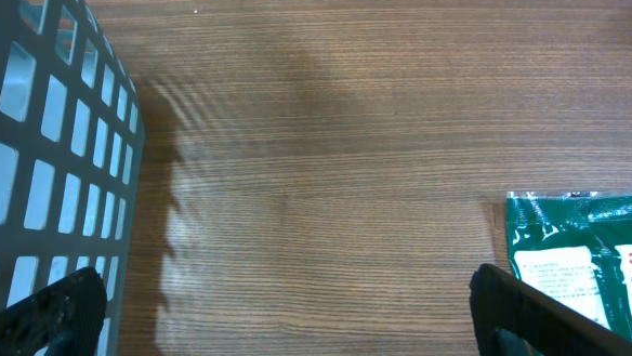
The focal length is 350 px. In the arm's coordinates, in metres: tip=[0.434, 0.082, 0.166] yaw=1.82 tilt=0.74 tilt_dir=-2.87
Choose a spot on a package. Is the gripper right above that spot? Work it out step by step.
Package: pixel (570, 227)
Spot straight below the gripper: (292, 273)
Offset right in the picture ≈ 0.218 m
Offset up in the picture ≈ 0.035 m
Picture right, in the arm's axes = (cos(yaw), sin(yaw)) = (cos(1.82), sin(1.82)) = (-0.247, 0.969)
Picture up, in the arm's axes = (-sin(yaw), cos(yaw)) = (-0.969, -0.247)
Move = offset right · picture right + offset up · picture up = 0.218 · (-0.247, 0.969) + 0.035 · (-0.969, -0.247) = (-0.088, 0.203) m
Goal = tip + move = (0.434, 0.082) + (-0.088, 0.203) = (0.346, 0.285) m
Length of the move = √((-0.088)² + 0.203²) = 0.221 m
Lined up (within 0.02 m)? 0.221 ≥ 0.02, so no
